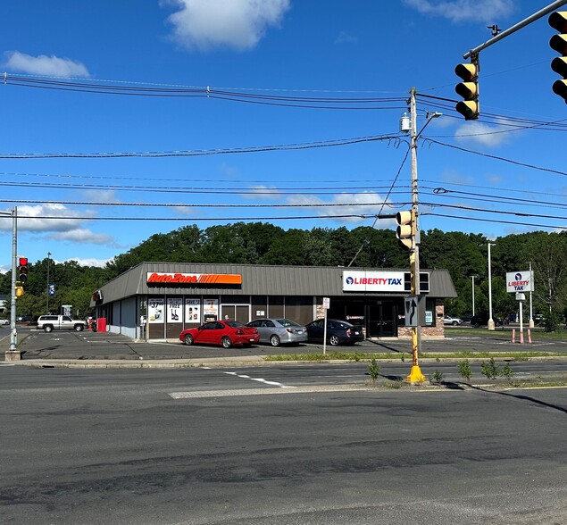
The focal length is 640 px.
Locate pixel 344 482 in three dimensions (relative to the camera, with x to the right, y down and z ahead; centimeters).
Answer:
(69, 250, 726)

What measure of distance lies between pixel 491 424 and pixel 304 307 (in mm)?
31521

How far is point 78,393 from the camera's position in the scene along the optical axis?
49.4ft

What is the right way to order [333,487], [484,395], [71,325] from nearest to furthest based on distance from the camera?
1. [333,487]
2. [484,395]
3. [71,325]

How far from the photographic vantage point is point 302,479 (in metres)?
7.39

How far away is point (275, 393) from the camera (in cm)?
1523

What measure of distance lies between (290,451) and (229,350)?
2338 cm

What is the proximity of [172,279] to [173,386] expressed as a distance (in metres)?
22.5

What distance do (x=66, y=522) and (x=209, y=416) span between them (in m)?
6.02

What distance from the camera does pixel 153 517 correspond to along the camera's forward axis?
5.96 metres

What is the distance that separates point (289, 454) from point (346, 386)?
8.06 meters

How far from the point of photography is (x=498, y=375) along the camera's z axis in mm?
19406

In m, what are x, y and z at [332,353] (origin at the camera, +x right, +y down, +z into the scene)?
(2.26, 4.17, 29.38)

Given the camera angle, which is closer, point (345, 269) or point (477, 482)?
point (477, 482)

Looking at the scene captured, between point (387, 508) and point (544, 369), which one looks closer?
point (387, 508)

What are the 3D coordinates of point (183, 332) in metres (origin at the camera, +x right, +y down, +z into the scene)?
(-5.73, 4.02, 36.56)

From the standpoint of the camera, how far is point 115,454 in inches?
337

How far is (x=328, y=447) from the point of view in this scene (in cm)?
912

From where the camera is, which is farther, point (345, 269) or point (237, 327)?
point (345, 269)

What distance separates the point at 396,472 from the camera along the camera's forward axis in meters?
7.75

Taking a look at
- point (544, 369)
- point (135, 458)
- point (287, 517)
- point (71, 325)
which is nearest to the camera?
point (287, 517)

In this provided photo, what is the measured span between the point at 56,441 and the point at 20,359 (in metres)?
19.3

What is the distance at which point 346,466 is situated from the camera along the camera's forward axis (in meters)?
8.03
